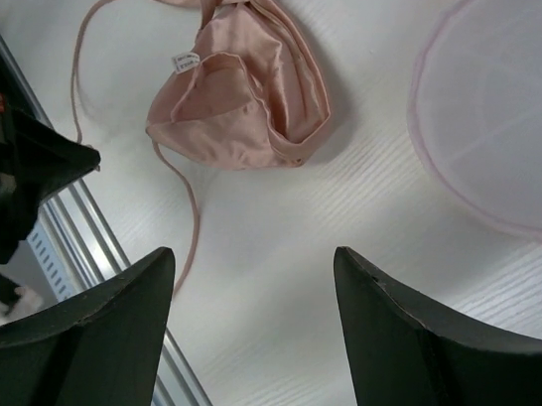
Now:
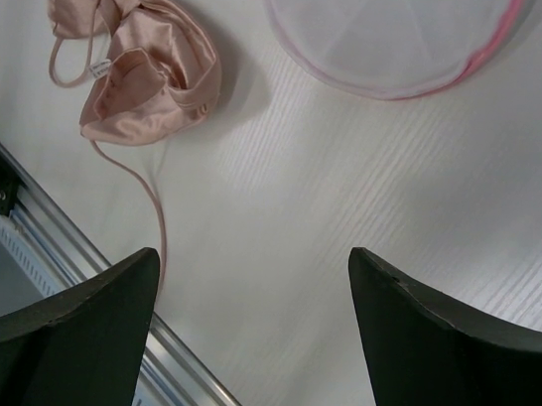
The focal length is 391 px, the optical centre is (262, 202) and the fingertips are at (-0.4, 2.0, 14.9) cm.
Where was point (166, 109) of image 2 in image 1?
[253, 142]
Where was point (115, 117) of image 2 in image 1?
[188, 124]
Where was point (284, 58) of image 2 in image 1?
[397, 135]
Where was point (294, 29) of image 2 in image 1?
[428, 120]
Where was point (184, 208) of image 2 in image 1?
[226, 231]
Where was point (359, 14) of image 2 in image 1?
[504, 135]
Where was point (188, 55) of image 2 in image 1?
[293, 89]
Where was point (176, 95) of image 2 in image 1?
[275, 141]
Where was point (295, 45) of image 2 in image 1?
[424, 138]
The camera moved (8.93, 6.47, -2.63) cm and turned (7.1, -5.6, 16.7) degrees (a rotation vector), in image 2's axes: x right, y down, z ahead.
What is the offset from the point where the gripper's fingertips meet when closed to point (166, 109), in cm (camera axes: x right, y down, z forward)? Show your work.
Match in image 1: (253, 142)
Lens distortion: small
With the camera's turn undone = (253, 142) rotated by (-7.1, 5.6, -16.7) degrees = (281, 190)
Disparity in x = 281 - 166 = 115 px
Pixels from centre = 281 - 262 = 19 px
Depth = (focal length * move right - pixels from centre * move ahead) / disparity = (391 * 8.93 - 19 * (-2.63)) / 115 = (3491.63 - (-49.97)) / 115 = 3541.6 / 115 = 30.8 cm
Right of the camera ~ -7.7 cm
Down from the camera ~ -7.4 cm
Offset = (right, down, depth) - fingertips = (-7.7, -7.4, 30.8) - (-0.4, 2.0, 14.9) = (-7.3, -9.4, 15.9) cm
Between the fingers? no
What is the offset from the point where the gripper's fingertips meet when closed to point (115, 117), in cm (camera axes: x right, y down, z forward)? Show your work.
Match in image 1: (188, 124)
Lens distortion: small
With the camera's turn undone = (188, 124) rotated by (-7.1, 5.6, -16.7) degrees = (216, 192)
Disparity in x = 216 - 115 = 101 px
Pixels from centre = 216 - 262 = -46 px
Depth = (focal length * move right - pixels from centre * move ahead) / disparity = (391 * 8.93 - (-46) * (-2.63)) / 101 = (3491.63 - 120.98) / 101 = 3370.65 / 101 = 33.4 cm
Right of the camera = (x - centre x) * depth / focal length = (115 - 262) * 33.4 / 391 = -12.6 cm
Down from the camera = (y - centre y) * depth / focal length = (117 - 202) * 33.4 / 391 = -7.3 cm
Offset = (right, down, depth) - fingertips = (-12.6, -7.3, 33.4) - (-0.4, 2.0, 14.9) = (-12.2, -9.3, 18.5) cm
Between the fingers? no
